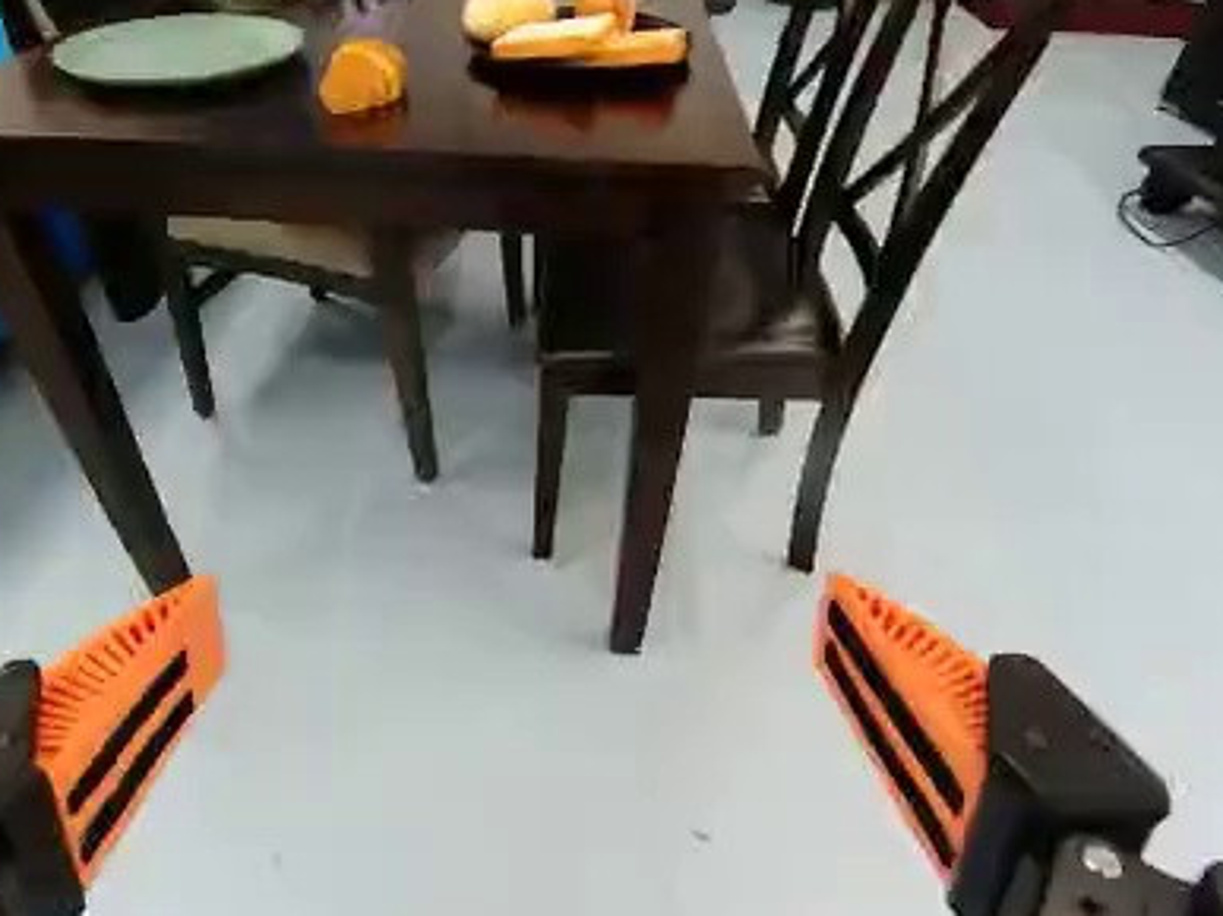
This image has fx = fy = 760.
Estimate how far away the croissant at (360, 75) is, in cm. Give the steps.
True size ≈ 7.6 cm
Endpoints: (323, 75), (406, 75)
Size in pixels = 406 - 323 = 83 px
Distance = focal length × true size / size in pixels = 760 × 7.6 / 83 = 69.6 cm
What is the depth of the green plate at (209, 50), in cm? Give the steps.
True size ≈ 26.1 cm
Endpoints: (55, 50), (298, 50)
Size in pixels = 298 - 55 = 243 px
Distance = focal length × true size / size in pixels = 760 × 26.1 / 243 = 81.6 cm
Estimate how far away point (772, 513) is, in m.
1.29
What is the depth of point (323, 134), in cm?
65.6
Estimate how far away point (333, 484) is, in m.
1.32
